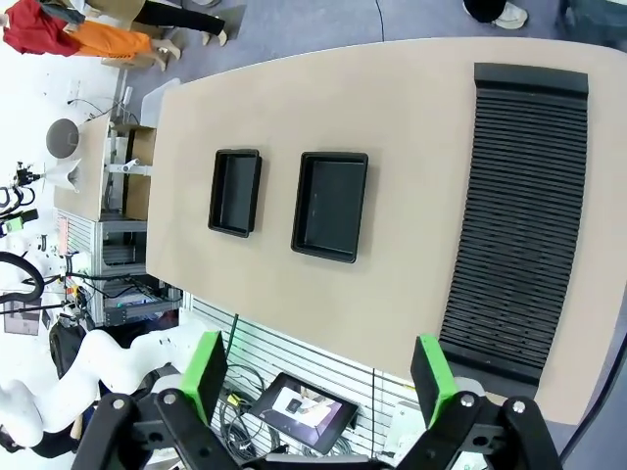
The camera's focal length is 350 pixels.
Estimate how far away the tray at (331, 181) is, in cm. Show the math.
Real span ≈ 18.8 cm
Edge pixels: (323, 257), (335, 153)
Apparent span = √((335 − 323)² + (257 − 153)²) = 105 px
Distance from the camera = focal length × real span ÷ apparent span = 350 × 18.8 ÷ 105 = 62.7 cm
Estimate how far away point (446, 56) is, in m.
0.504
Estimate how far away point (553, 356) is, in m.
0.427
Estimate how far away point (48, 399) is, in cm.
69.7
